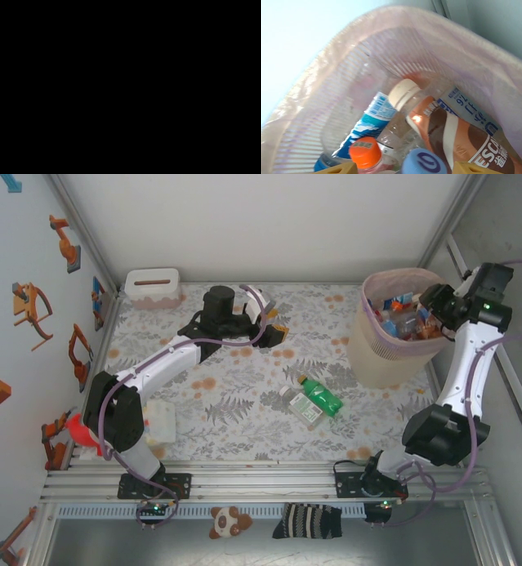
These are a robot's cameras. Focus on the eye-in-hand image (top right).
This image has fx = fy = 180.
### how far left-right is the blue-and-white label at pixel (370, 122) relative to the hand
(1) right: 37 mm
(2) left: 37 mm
(2) left: 37 mm

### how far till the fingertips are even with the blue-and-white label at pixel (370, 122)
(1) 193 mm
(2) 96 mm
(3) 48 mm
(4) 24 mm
(2) 96 mm

